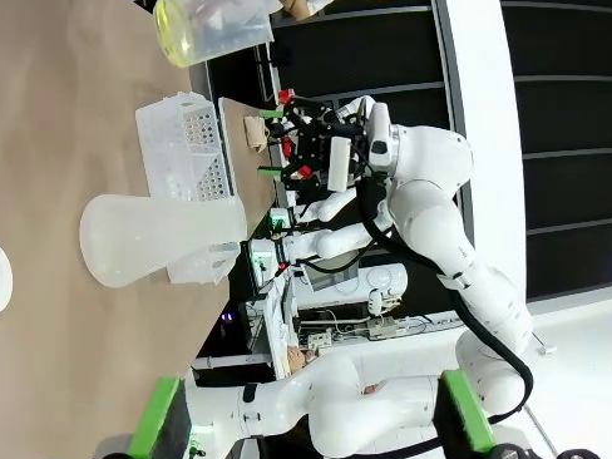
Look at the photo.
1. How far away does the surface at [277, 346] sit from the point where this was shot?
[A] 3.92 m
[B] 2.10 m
B
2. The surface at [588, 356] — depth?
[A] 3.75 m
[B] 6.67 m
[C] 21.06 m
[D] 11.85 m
A
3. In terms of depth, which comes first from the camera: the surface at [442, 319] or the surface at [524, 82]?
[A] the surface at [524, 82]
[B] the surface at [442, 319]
A
